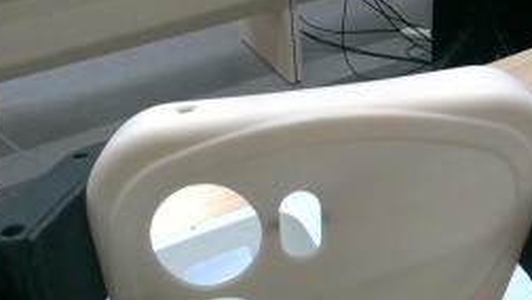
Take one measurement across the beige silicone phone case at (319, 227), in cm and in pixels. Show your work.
Actual span ≈ 7.9 cm
Edges: (94, 233), (531, 222)
Apparent span = √((531 − 94)² + (233 − 222)²) = 437 px
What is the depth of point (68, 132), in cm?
176.5
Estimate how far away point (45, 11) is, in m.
1.389
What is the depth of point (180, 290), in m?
0.081
